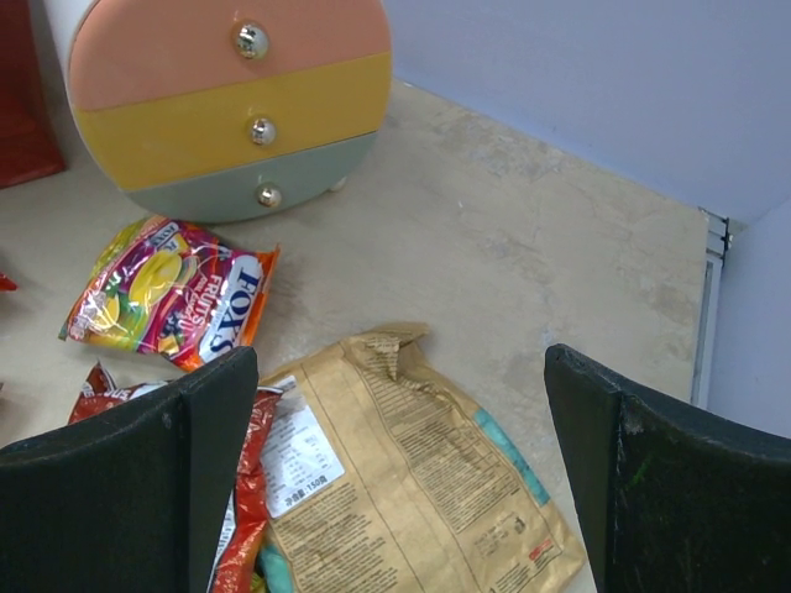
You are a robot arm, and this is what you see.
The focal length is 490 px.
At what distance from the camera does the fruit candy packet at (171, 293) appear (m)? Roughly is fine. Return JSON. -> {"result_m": 0.40}
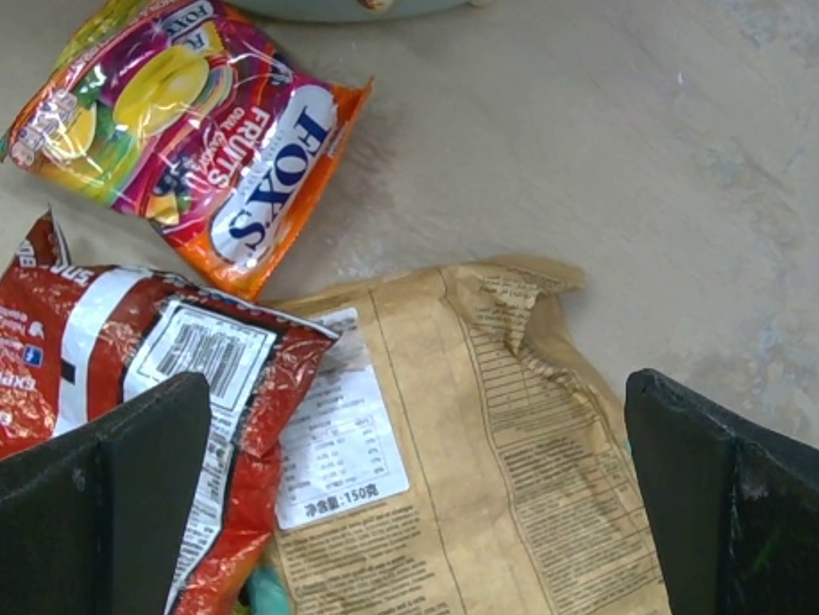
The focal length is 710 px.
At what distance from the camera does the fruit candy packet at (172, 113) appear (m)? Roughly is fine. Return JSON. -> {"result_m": 0.34}
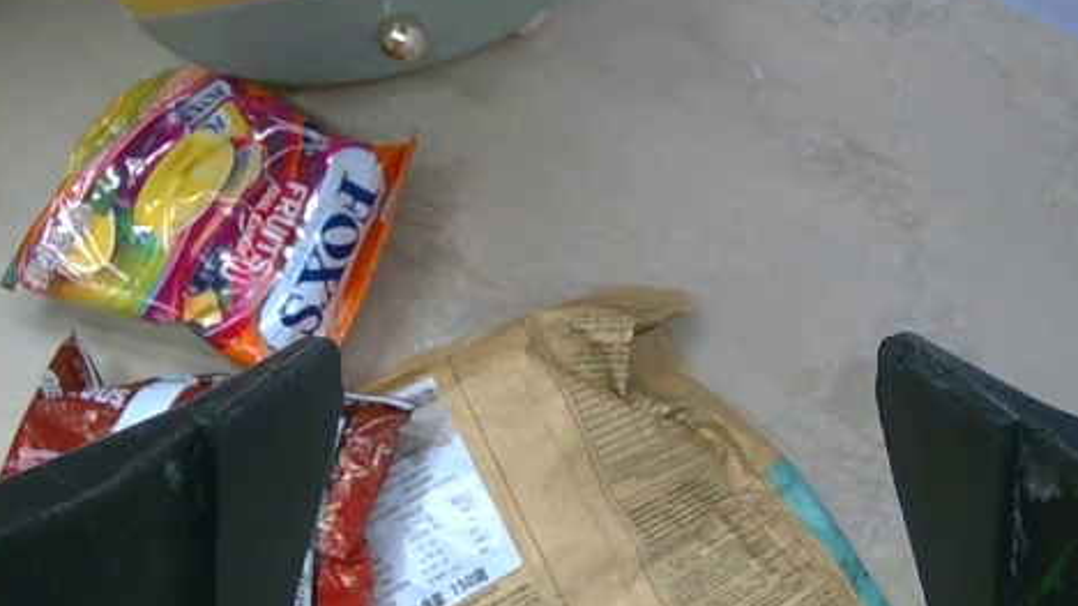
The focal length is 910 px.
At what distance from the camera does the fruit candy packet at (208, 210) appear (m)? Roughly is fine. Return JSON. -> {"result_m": 0.40}
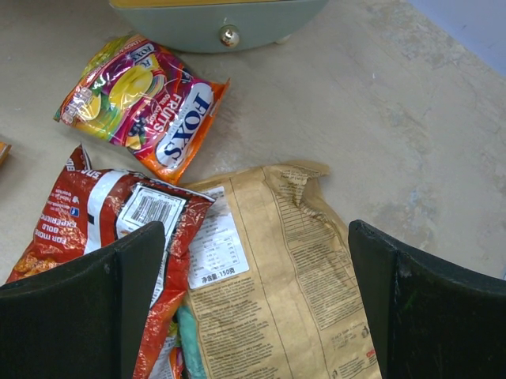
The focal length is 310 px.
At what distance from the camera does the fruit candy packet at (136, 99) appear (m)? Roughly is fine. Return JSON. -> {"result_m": 0.32}
